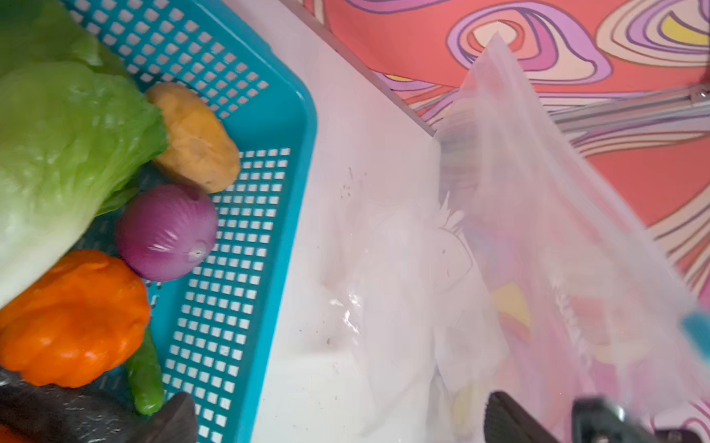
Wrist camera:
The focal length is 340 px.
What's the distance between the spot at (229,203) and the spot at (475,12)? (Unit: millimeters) Around 409 millimeters
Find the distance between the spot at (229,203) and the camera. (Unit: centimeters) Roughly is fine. Around 30 centimeters
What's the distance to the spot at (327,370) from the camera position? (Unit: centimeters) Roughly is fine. Around 45 centimeters
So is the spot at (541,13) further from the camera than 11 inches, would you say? Yes
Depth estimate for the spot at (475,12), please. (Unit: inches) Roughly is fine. Around 18 inches
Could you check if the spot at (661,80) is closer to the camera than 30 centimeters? No
